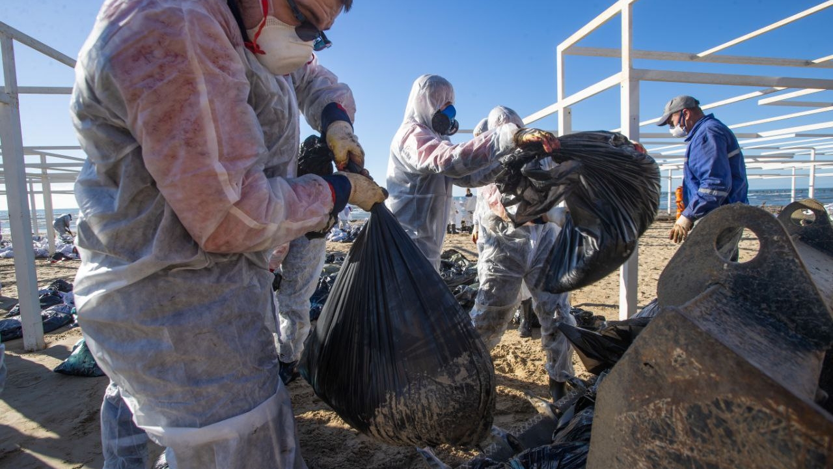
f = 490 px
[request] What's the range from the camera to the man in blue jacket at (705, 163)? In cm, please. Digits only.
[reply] 275.4
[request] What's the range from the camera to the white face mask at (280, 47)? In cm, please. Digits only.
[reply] 116.7
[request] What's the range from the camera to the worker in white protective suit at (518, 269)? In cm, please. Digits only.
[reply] 249.2
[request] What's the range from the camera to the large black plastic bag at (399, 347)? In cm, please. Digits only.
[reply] 117.2
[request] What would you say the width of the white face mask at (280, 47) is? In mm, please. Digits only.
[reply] 117
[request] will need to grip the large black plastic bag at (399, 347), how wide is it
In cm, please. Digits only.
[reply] 53.7
